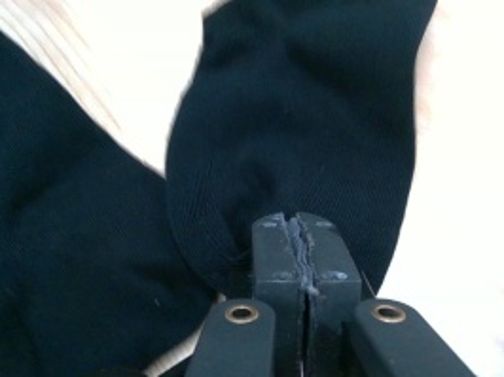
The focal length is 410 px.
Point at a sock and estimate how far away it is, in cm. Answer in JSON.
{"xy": [292, 141], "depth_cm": 12.9}
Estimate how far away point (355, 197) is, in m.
0.11
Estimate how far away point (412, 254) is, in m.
0.12
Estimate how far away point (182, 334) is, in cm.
10.4
